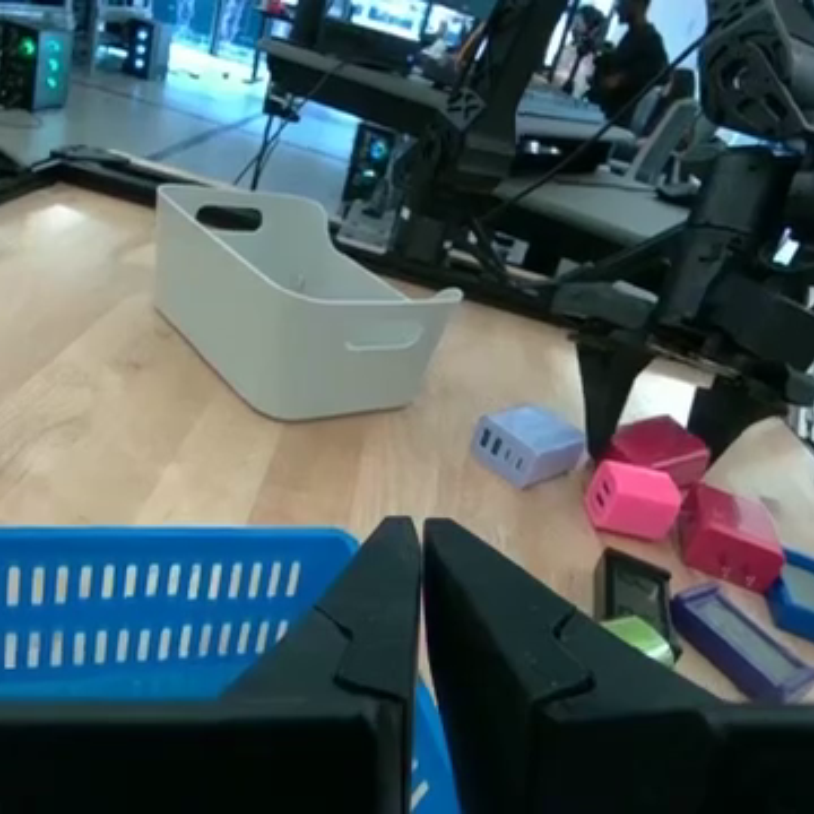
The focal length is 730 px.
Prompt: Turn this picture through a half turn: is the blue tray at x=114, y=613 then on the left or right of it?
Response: Right

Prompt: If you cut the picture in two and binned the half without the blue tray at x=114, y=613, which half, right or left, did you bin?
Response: Right

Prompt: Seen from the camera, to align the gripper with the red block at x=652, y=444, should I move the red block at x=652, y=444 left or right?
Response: Left

